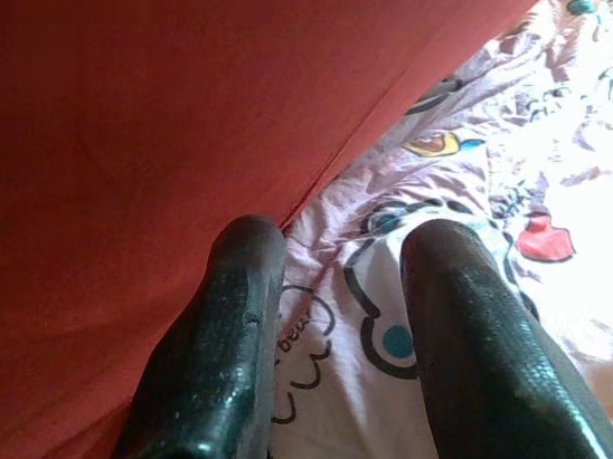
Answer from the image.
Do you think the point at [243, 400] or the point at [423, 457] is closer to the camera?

the point at [243, 400]

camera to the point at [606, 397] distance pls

around 32.3 cm

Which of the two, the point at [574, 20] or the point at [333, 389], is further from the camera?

the point at [574, 20]

